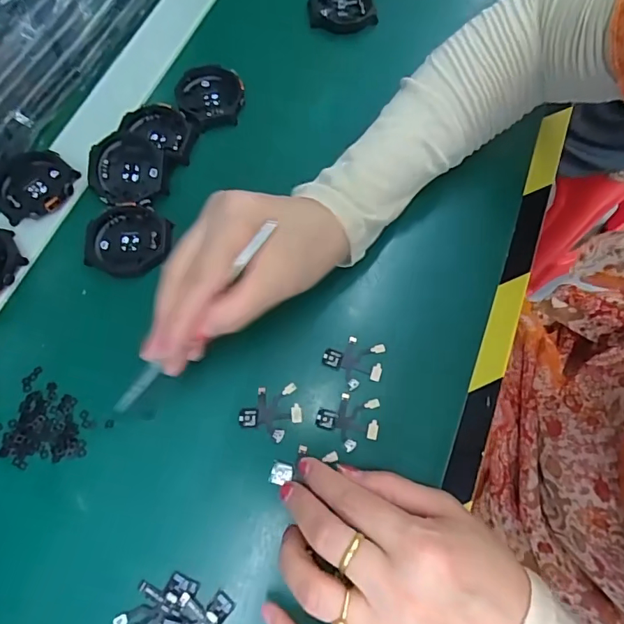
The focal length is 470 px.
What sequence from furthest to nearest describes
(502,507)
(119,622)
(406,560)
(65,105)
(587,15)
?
(502,507)
(65,105)
(587,15)
(119,622)
(406,560)

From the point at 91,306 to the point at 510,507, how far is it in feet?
1.20

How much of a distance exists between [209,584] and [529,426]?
11.68 inches

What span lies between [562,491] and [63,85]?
49.3 cm

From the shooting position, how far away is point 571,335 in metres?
0.45

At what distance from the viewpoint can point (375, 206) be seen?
0.894ft

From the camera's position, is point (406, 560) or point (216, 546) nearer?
point (406, 560)

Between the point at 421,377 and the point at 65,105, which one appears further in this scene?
the point at 65,105

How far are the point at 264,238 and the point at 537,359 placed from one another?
0.31m

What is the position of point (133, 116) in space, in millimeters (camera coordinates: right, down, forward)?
(-128, -140, 335)

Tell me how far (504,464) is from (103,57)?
0.47m

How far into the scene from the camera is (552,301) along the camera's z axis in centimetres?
45.1

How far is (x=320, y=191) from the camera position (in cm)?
26.3

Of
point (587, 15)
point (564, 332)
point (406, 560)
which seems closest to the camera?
point (406, 560)

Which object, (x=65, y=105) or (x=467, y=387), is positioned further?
(x=65, y=105)

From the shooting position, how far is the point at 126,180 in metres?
0.32

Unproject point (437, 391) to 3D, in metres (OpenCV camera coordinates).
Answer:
(0.074, 0.047, 0.277)

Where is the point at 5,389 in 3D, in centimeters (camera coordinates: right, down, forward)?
(-17.9, 4.5, 27.1)

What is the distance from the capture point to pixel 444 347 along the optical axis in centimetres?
29.0

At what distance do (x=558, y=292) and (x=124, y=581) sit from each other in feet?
1.40

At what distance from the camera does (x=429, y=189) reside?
0.32 meters

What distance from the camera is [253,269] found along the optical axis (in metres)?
0.23

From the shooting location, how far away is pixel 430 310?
30.1cm
